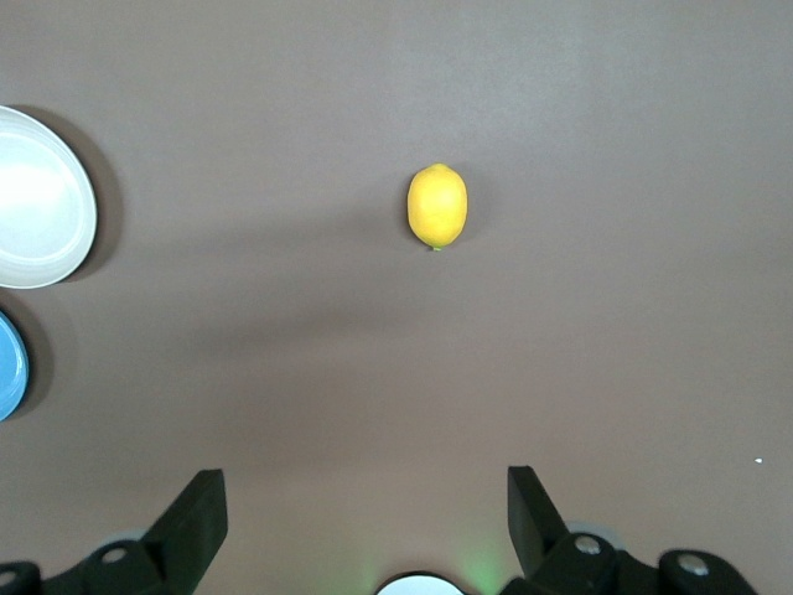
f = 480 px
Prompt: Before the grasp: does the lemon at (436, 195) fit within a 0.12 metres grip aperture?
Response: yes

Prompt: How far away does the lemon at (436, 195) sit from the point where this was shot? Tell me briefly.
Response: It's roughly 0.492 metres from the lens.

